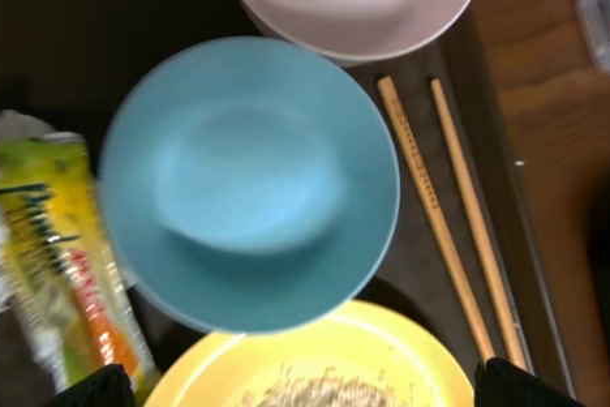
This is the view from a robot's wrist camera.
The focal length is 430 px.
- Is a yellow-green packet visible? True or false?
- true
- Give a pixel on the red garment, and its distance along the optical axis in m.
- This image doesn't seem to have a red garment in it.
